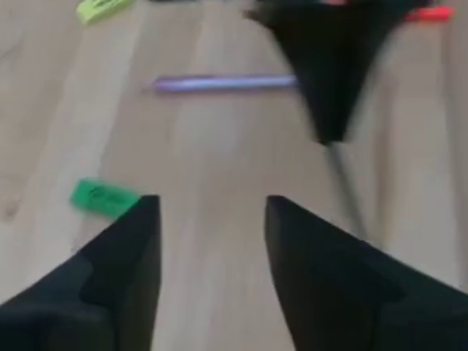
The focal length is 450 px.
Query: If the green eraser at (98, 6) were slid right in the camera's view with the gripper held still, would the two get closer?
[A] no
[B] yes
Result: B
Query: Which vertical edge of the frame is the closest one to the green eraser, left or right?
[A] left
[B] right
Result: A
